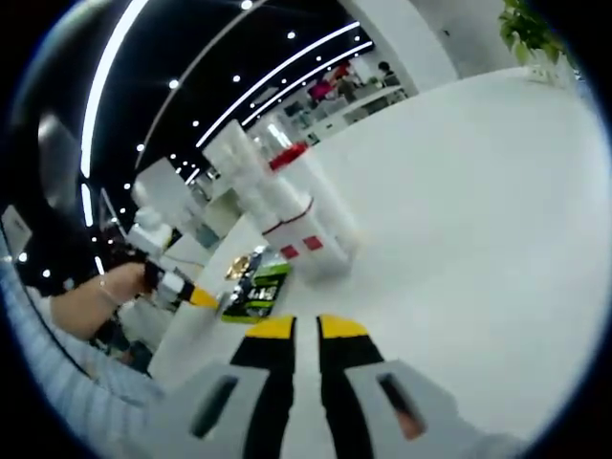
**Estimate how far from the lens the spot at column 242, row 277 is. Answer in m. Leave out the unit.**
0.324

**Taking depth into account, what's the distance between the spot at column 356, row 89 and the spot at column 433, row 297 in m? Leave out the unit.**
3.722

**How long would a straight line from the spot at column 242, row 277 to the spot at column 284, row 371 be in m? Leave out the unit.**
0.282

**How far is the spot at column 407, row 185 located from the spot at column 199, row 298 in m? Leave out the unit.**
0.346

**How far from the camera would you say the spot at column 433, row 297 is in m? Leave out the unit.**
0.122

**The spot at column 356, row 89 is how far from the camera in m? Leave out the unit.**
2.814

